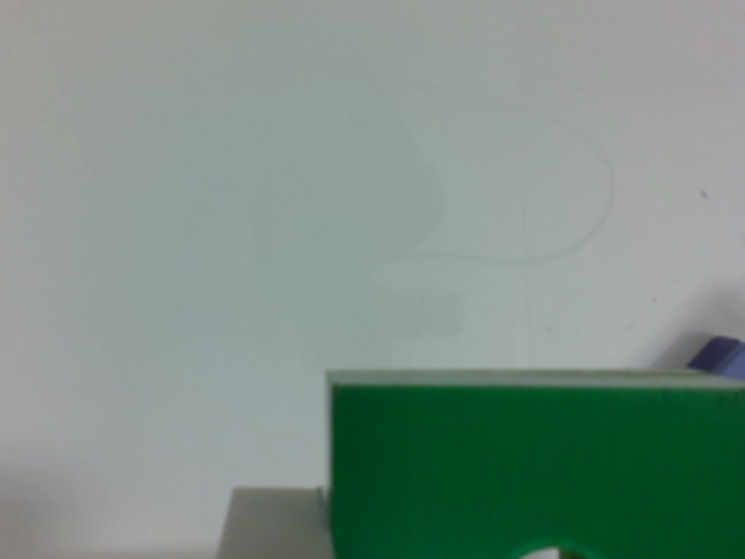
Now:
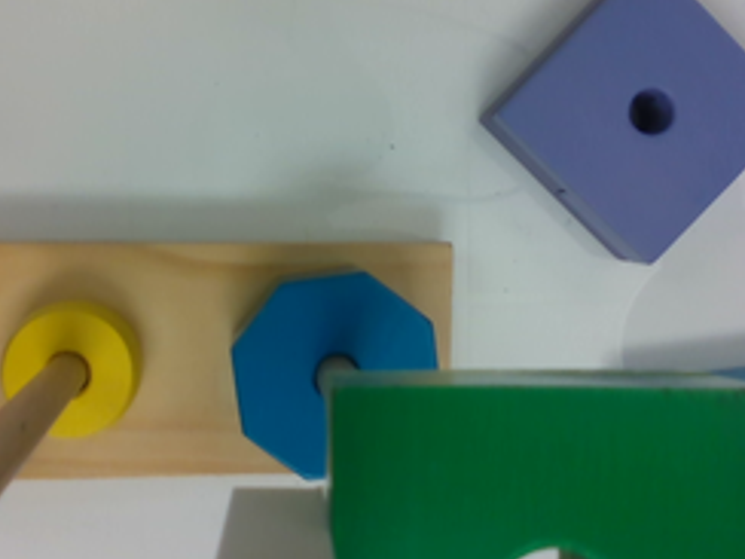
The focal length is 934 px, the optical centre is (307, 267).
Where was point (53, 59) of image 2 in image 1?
[186, 426]
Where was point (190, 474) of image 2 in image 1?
out of view
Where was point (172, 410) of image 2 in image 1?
out of view
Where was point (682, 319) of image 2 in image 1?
out of view
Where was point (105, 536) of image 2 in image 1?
out of view
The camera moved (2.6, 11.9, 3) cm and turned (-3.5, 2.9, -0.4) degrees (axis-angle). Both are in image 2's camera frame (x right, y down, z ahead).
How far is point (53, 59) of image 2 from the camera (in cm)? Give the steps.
In image 1: (186, 426)
Lens distortion: small
Without the rotation = (186, 426) rotated by (3.5, -2.9, 0.4) degrees = (138, 368)
Shift in y = 368 - 59 = 309 px
Pixels from centre = 368 - 267 = 101 px
Depth = (focal length · move down - pixels from centre · move ahead) / shift = (934 · 11.9 - 101 · 3) / 309 = (11114.6 - 303) / 309 = 10811.6 / 309 = 35.0 cm
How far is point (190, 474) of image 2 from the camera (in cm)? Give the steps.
In image 1: out of view, so can't triangulate
Depth ≈ 35.0 cm
